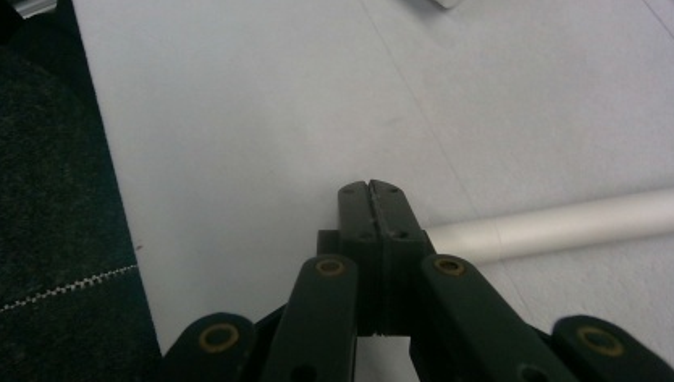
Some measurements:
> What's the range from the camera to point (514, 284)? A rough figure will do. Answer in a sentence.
The camera sees point (514, 284) at a depth of 11 centimeters.
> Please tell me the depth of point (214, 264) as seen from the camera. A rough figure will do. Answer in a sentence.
The depth of point (214, 264) is 12 centimeters.
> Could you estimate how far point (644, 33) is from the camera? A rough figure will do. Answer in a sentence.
The range from the camera to point (644, 33) is 12 centimeters.
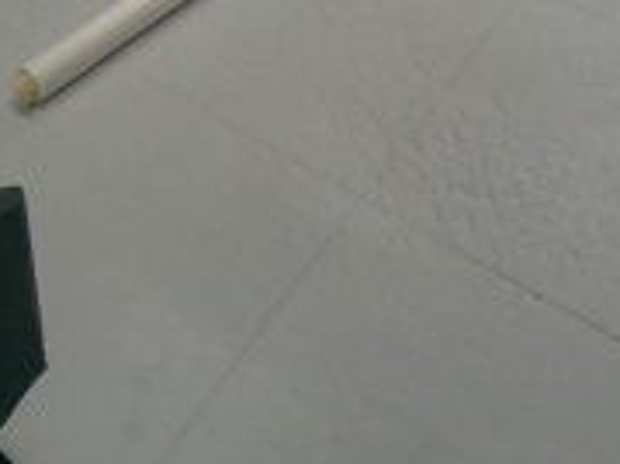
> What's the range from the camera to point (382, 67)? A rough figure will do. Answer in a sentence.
The camera sees point (382, 67) at a depth of 23 centimeters.
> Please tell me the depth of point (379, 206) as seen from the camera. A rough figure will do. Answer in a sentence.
The depth of point (379, 206) is 21 centimeters.
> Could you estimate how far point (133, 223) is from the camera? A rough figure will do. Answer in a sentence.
The range from the camera to point (133, 223) is 23 centimeters.
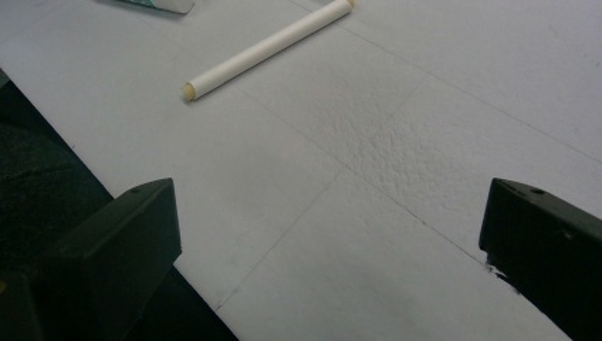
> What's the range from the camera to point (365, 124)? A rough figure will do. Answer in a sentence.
The camera sees point (365, 124) at a depth of 20 centimeters.
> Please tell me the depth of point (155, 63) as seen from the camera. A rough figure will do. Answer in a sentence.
The depth of point (155, 63) is 24 centimeters.
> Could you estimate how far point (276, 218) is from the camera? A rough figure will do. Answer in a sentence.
The range from the camera to point (276, 218) is 18 centimeters.
